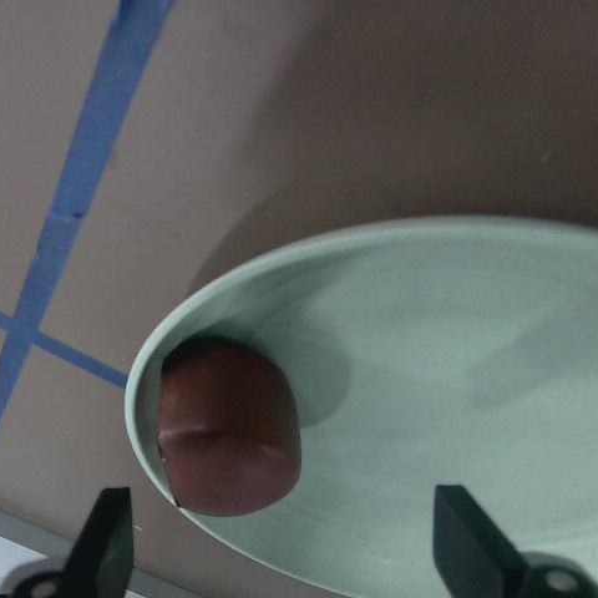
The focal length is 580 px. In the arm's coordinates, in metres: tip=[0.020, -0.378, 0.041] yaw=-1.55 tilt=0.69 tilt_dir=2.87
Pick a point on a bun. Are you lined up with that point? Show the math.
Bun: pixel (229, 429)
Going straight down, the gripper lands at: (285, 475)
Offset right in the picture ≈ -0.016 m
Offset up in the picture ≈ 0.021 m
Picture right, in the arm's axes = (cos(yaw), sin(yaw)) = (cos(-1.55), sin(-1.55)) = (0.021, -1.000)
Picture up, in the arm's axes = (-sin(yaw), cos(yaw)) = (1.000, 0.021)
Move = offset right × picture right + offset up × picture up = -0.016 × (0.021, -1.000) + 0.021 × (1.000, 0.021) = (0.021, 0.016) m
Target = tip + move = (0.020, -0.378) + (0.021, 0.016) = (0.041, -0.362) m
Distance to move = √(0.021² + 0.016²) = 0.026 m
Lined up (within 0.02 m)? 0.026 ≥ 0.02, so no
